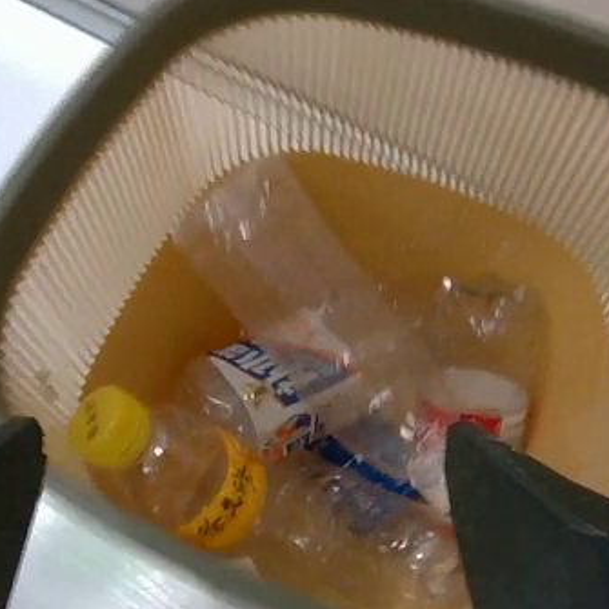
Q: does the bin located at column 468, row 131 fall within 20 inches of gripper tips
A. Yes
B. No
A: A
